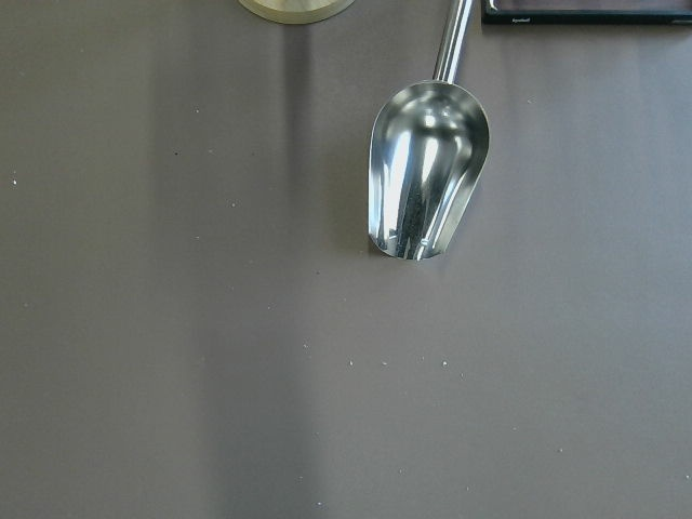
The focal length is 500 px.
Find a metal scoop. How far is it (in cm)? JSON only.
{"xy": [430, 134], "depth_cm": 42.2}
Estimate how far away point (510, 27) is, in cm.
45.4
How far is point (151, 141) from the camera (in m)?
0.454
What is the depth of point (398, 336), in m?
0.434
